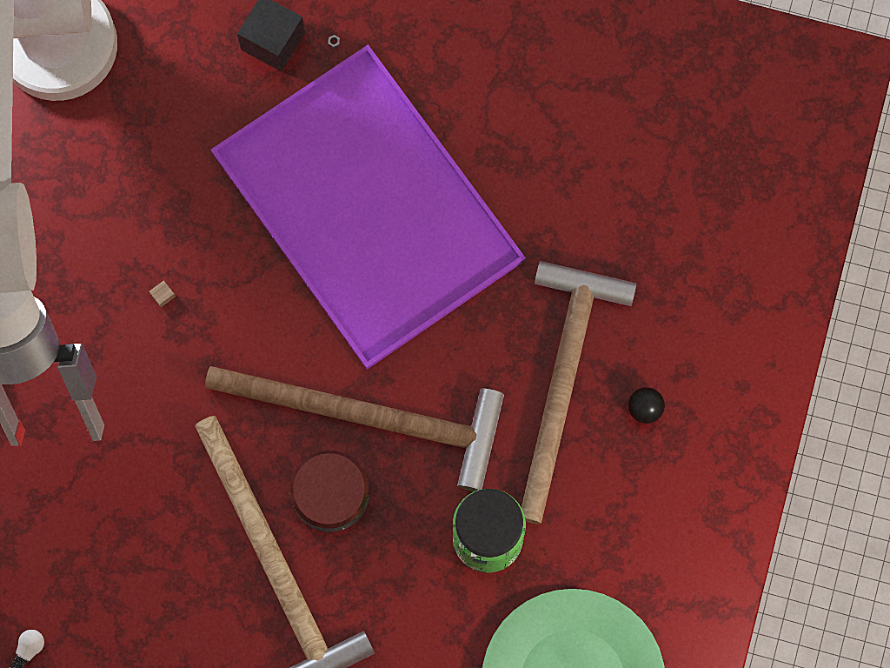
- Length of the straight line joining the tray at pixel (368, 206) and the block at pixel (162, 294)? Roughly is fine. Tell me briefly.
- I'd say 25 cm.
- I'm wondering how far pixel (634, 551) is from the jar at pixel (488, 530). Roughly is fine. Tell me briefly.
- Approximately 20 cm.
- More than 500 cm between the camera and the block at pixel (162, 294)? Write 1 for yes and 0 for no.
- 0
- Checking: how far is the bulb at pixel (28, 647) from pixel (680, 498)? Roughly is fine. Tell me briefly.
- About 72 cm.
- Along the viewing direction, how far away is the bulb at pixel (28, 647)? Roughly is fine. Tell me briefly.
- Close to 256 cm.
